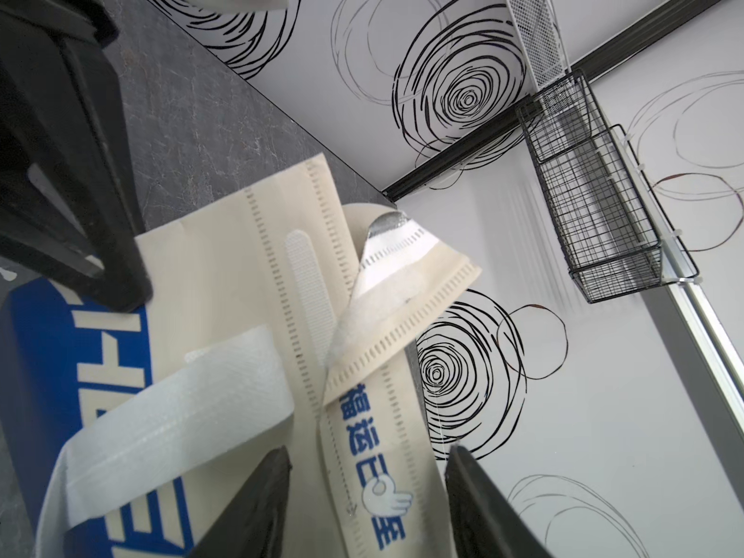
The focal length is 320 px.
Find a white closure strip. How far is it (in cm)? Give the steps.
Position in the image: (90, 483)
Opposite edges: (39, 518), (280, 360)
Apparent span = sqrt((280 - 39)^2 + (518 - 360)^2) = 288 px
True span ≈ 10.4 cm
Distance = focal length * true span / apparent span = 320 * 10.4 / 288 = 11.6 cm
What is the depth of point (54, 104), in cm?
9.0
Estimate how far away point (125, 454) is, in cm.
11.1
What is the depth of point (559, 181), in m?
0.57
